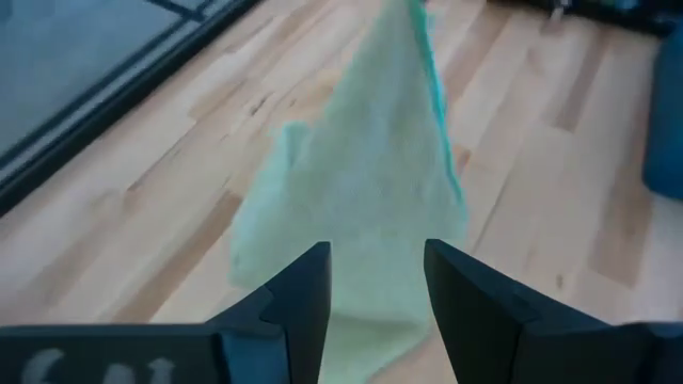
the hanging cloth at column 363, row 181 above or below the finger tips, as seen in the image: Above.
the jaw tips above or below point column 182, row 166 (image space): Below.
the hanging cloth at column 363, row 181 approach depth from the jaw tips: 0.253 m.
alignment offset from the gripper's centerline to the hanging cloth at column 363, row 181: Right 0.009 m, then down 0.056 m.
